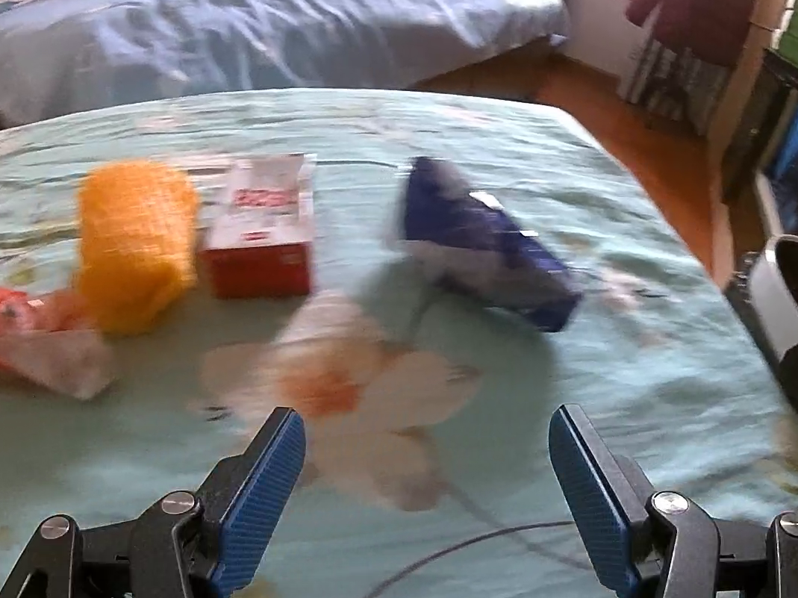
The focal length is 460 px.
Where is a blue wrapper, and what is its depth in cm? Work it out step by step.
Location: (459, 234)
Edges: (405, 194), (567, 320)
Apparent span = √((567 − 405)² + (320 − 194)²) = 205 px
Physical span ≈ 9.2 cm
Depth = focal length × physical span / apparent span = 460 × 9.2 / 205 = 20.6 cm
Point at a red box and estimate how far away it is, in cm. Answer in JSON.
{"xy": [256, 251], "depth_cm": 19.0}
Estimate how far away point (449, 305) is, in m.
0.22
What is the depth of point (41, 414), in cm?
14.0
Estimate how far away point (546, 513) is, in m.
0.15
